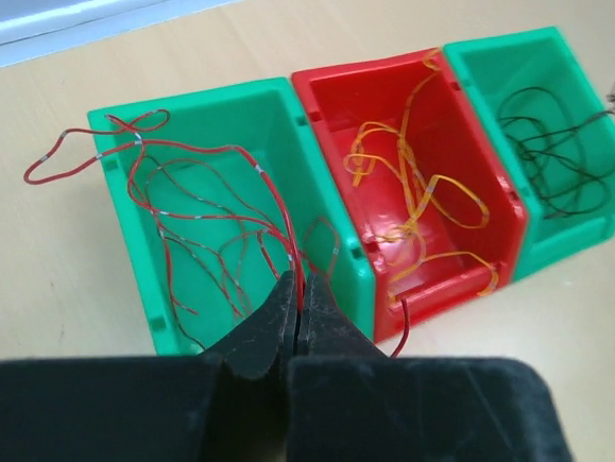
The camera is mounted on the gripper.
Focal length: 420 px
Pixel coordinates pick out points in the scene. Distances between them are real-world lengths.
Report the point-to-point distance between pixel (103, 49) and pixel (378, 434).
37.6cm or so.
Is pixel (378, 434) further back in the scene than pixel (103, 49)?
No.
Depth reading at pixel (561, 203)?
Roughly 35.6cm.
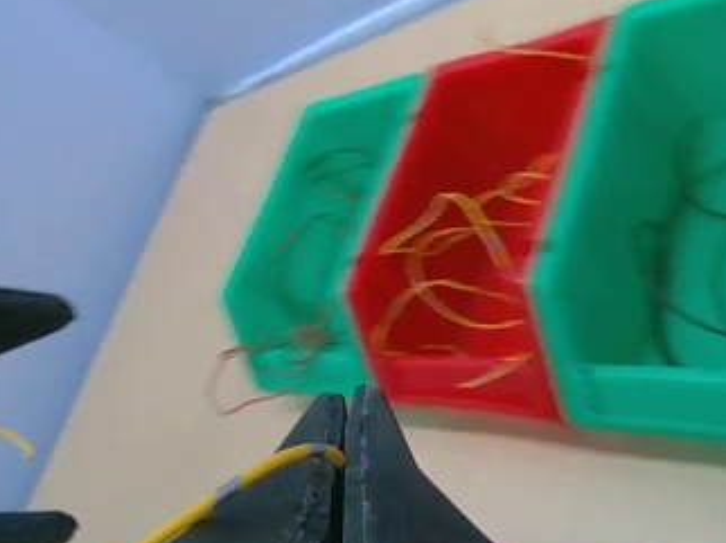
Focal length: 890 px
Report the point-to-point distance between pixel (163, 30) and pixel (95, 411).
40.3cm or so.
Is pixel (564, 505) further back in the scene than pixel (32, 163)?
No.
Depth reading at pixel (621, 88)?
Roughly 37.2cm.
